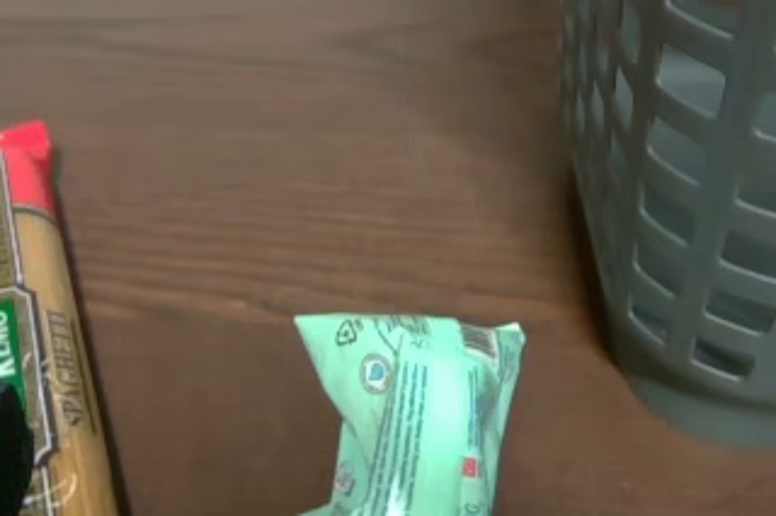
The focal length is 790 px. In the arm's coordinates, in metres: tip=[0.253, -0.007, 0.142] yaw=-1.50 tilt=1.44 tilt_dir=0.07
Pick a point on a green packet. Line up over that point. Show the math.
Green packet: at (396, 439)
Going straight down, the gripper lands: below the image
Error right in the image ≈ 0.003 m
Error up in the image ≈ 0.079 m
Image right, in the arm's axes = (cos(yaw), sin(yaw)) = (cos(-1.50), sin(-1.50)) = (0.071, -0.997)
Image up, in the arm's axes = (-sin(yaw), cos(yaw)) = (0.997, 0.071)
Move = error right × image right + error up × image up = 0.003 × (0.071, -0.997) + 0.079 × (0.997, 0.071) = (0.079, 0.003) m
New position = tip + move = (0.253, -0.007) + (0.079, 0.003) = (0.332, -0.004) m
Length of the move = √(0.079² + 0.003²) = 0.079 m
Already lined up (within 0.02 m)? 0.079 ≥ 0.02, so no
